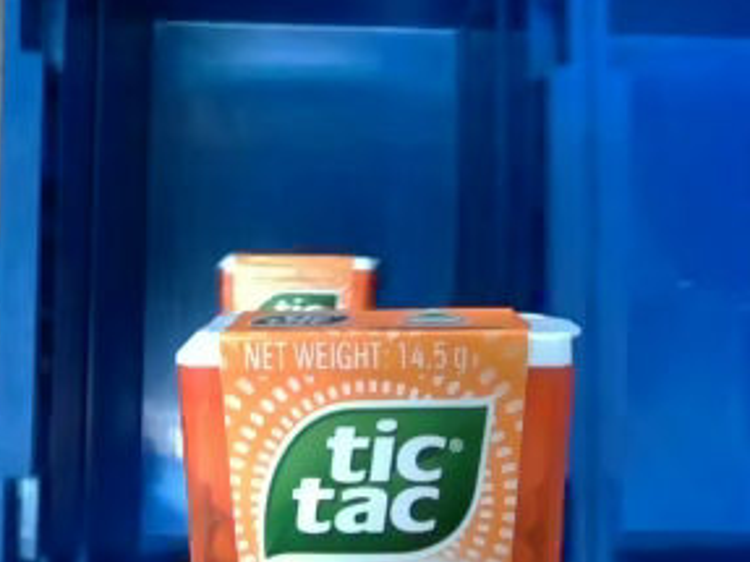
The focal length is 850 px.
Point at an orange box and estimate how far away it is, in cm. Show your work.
Pixel: (372, 416)
Edge pixels: (192, 541), (560, 541)
Size in pixels = 560 − 192 = 368 px
True size ≈ 3.5 cm
Distance = focal length × true size ÷ size in pixels = 850 × 3.5 ÷ 368 = 8.1 cm
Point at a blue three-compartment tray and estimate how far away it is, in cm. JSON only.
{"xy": [722, 92], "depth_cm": 22.7}
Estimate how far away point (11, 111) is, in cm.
12.8
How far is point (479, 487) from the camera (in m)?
0.080
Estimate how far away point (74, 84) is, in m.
0.145
